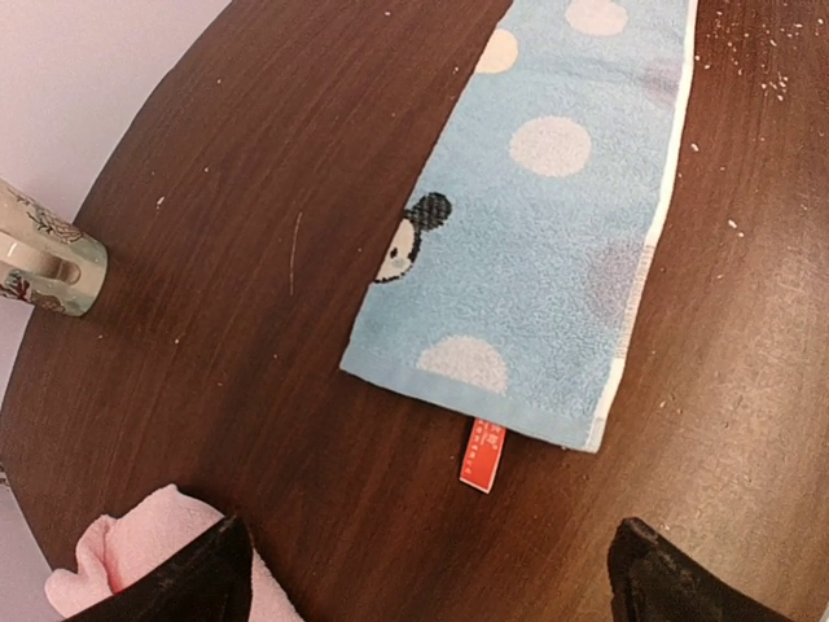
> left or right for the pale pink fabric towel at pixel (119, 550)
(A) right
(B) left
B
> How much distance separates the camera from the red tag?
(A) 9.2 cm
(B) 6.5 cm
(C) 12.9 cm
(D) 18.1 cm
D
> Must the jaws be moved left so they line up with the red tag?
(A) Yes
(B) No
B
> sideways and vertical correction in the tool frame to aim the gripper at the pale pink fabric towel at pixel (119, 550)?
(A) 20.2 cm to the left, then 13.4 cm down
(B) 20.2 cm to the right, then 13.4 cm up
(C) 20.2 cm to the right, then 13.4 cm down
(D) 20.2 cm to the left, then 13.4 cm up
A
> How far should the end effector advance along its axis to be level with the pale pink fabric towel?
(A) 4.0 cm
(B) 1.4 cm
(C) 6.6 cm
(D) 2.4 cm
C
